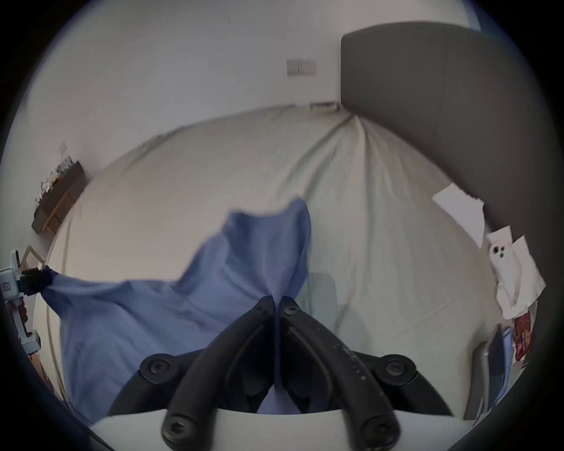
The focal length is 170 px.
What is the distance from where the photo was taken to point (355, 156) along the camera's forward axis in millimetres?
373

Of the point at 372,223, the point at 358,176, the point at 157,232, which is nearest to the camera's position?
the point at 372,223

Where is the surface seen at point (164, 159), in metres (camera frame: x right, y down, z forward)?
(-0.454, -0.256, 0.510)

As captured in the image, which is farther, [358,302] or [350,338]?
[358,302]

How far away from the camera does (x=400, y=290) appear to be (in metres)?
0.171

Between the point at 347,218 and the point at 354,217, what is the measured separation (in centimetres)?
1.2

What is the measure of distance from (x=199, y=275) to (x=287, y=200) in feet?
0.612

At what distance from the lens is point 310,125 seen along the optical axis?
54.9cm

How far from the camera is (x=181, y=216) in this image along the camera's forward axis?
29.1 cm

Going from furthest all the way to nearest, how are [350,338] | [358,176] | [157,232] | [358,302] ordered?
[358,176], [157,232], [358,302], [350,338]

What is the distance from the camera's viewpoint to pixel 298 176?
33.0 centimetres

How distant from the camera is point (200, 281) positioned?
0.196 meters

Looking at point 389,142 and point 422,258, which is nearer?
point 422,258

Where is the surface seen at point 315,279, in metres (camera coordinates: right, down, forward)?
(0.041, 0.067, 0.198)

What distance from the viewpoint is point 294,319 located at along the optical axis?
0.078 m

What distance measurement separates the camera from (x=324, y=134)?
0.472 meters

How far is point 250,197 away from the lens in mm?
305

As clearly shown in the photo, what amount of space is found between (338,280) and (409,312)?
0.106 m

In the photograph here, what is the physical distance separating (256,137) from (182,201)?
33.7 cm

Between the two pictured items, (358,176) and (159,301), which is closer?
(159,301)

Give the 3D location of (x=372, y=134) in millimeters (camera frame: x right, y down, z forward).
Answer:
(331, -336, 492)

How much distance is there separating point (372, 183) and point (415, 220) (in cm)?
11.7

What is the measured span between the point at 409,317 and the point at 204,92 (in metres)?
1.243
